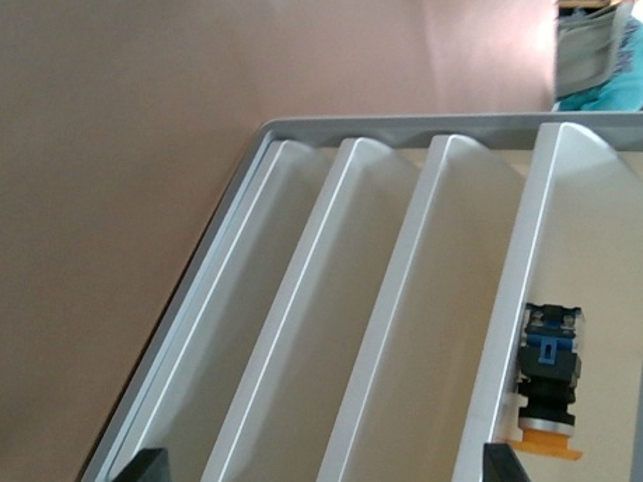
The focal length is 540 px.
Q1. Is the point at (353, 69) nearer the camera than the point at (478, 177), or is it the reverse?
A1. The point at (478, 177)

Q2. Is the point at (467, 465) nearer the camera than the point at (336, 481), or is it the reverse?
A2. The point at (467, 465)

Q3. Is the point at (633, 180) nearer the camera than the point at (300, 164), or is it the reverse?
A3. The point at (633, 180)

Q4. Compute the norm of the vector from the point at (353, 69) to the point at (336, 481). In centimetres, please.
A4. 39.0 centimeters

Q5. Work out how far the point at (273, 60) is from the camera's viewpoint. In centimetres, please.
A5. 42.3 centimeters

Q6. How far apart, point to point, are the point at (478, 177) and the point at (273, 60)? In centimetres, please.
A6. 18.9 centimeters

